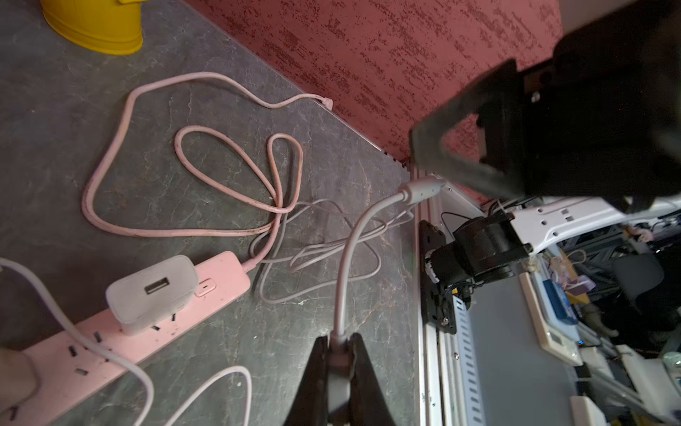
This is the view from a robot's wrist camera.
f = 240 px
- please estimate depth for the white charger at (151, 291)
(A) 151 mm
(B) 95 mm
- (A)
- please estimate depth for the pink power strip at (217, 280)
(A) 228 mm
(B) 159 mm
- (A)
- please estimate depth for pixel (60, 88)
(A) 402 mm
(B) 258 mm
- (B)
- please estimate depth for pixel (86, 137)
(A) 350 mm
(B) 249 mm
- (B)
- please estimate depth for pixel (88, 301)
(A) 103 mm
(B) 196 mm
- (B)
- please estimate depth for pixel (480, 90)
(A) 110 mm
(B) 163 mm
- (A)
